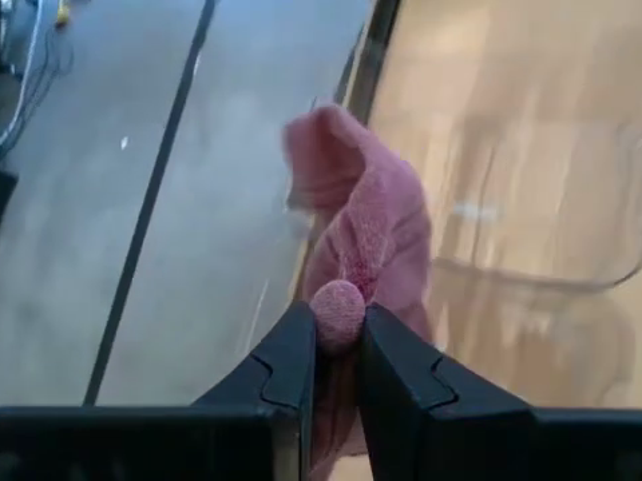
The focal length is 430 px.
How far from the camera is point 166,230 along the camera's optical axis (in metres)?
1.745

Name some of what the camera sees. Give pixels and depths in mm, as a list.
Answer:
- hat (363, 214): 111 mm

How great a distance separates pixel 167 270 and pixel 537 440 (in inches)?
70.01

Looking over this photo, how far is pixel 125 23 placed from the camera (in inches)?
86.19

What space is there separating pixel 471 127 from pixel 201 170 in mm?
1457

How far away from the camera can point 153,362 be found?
1.626 metres

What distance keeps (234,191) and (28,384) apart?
133.6 centimetres

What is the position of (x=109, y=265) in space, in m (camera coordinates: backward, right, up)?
(-1.843, -0.932, -0.108)

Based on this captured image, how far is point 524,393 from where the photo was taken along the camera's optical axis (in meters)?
0.358

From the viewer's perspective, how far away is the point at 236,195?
162.7 cm

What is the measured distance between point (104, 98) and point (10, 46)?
105.1cm

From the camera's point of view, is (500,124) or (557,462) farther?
(500,124)

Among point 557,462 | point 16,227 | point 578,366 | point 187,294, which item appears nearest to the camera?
point 557,462

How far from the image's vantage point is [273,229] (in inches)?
60.19

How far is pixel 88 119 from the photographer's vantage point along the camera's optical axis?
213.9 centimetres

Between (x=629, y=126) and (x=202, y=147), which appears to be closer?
(x=629, y=126)

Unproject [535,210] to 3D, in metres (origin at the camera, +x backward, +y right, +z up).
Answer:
(-0.387, 0.186, 0.026)

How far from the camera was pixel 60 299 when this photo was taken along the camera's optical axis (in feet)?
6.295
